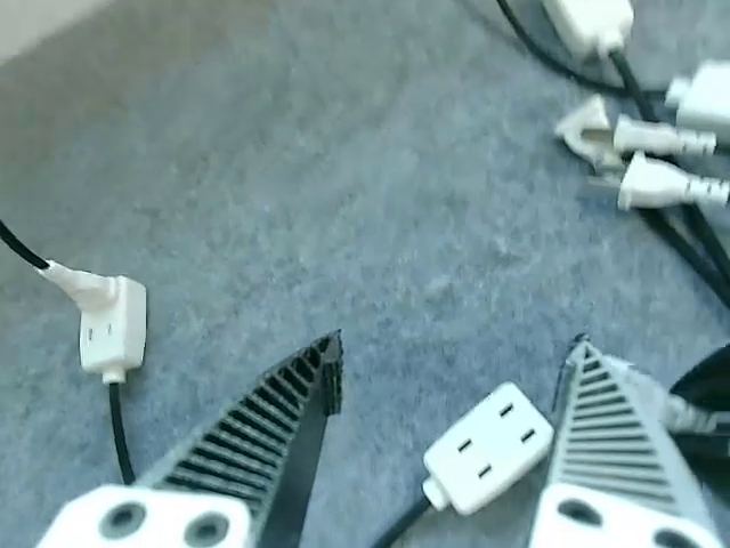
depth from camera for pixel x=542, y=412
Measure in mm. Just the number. 232
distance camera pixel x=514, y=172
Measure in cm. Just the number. 28.6
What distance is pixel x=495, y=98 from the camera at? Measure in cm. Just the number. 31.0
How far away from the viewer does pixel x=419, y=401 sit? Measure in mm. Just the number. 251
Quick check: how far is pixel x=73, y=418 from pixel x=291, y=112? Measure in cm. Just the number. 23.8
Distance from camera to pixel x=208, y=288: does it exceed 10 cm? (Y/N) Y
